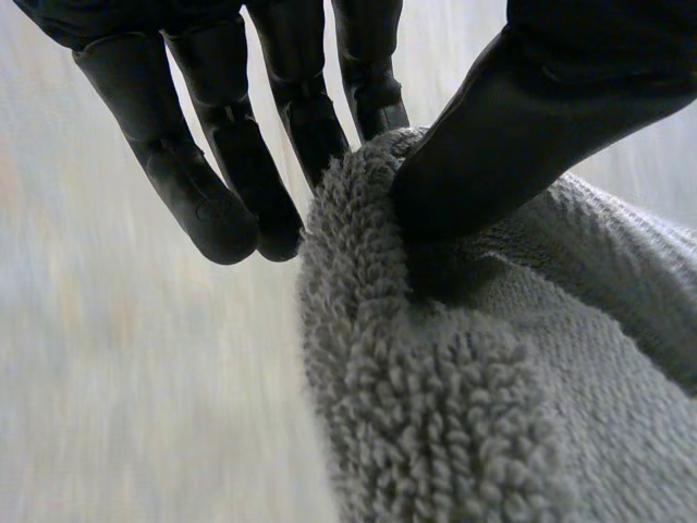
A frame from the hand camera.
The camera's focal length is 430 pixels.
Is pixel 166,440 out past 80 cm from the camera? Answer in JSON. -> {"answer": false}
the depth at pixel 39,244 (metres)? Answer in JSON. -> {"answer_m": 0.490}
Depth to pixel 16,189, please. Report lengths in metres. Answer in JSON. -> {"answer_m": 0.488}
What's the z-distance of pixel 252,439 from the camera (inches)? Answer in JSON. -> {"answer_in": 21.8}
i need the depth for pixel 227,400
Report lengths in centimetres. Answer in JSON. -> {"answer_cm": 54.8}
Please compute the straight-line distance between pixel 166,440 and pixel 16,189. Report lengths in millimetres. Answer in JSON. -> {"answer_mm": 343}
